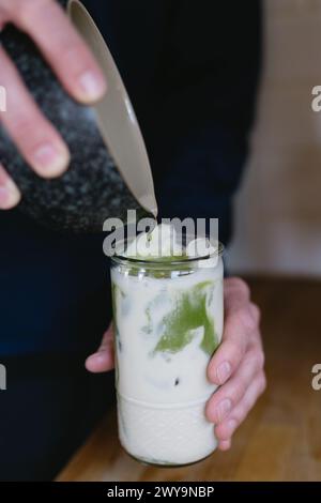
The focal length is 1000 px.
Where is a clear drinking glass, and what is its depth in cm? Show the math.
Position in the image: (165, 354)
Endpoints: (163, 463), (167, 258)
Size in the image = √((167 − 163)² + (463 − 258)²) = 205 px
Actual size ≈ 13.0 cm
Depth = focal length × actual size ÷ size in the image = 1000 × 13.0 ÷ 205 = 63.4 cm
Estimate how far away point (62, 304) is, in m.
0.767
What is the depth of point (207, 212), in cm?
84.2
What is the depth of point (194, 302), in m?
0.623
